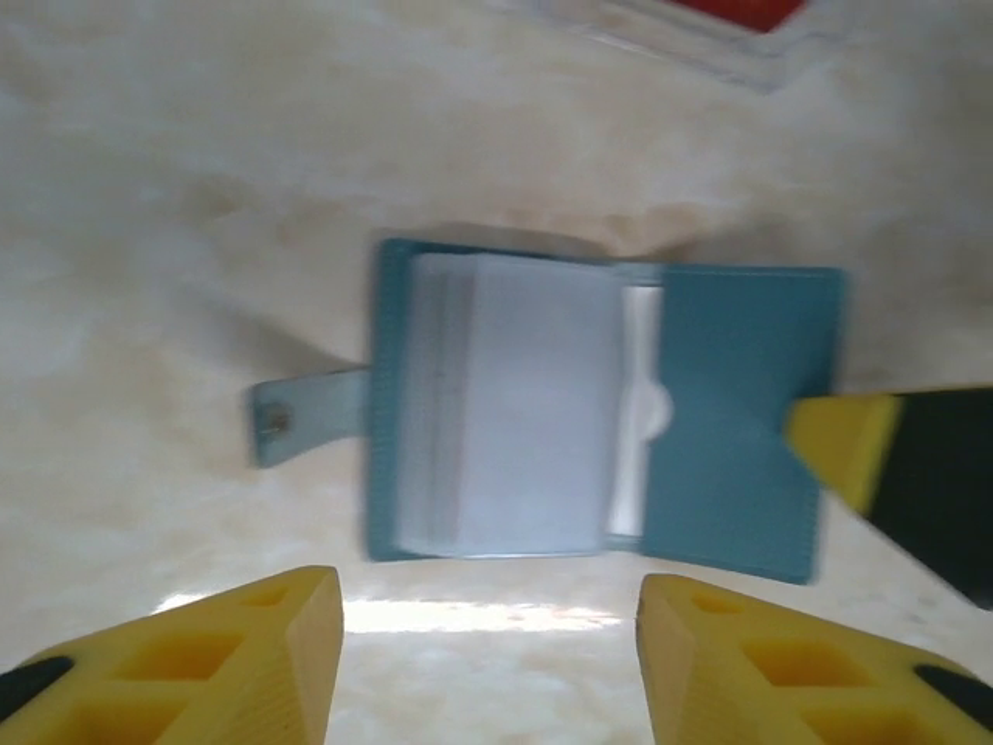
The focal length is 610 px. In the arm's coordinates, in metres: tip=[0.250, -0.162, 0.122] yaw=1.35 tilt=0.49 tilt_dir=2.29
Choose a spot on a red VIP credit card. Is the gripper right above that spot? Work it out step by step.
Red VIP credit card: at (761, 22)
Where the gripper would land: (393, 466)
Gap right in the image ~ 0.130 m
Gap up in the image ~ 0.153 m
Image right, in the arm's axes = (cos(yaw), sin(yaw)) = (cos(1.35), sin(1.35)) = (0.219, 0.976)
Image up, in the arm's axes = (-sin(yaw), cos(yaw)) = (-0.976, 0.219)
Move = gap right * image right + gap up * image up = 0.130 * (0.219, 0.976) + 0.153 * (-0.976, 0.219) = (-0.121, 0.160) m
Target = tip + move = (0.250, -0.162) + (-0.121, 0.160) = (0.129, -0.002) m
Length of the move = sqrt((-0.121)**2 + 0.160**2) = 0.201 m
Lined up (within 0.02 m)? 0.201 >= 0.02, so no
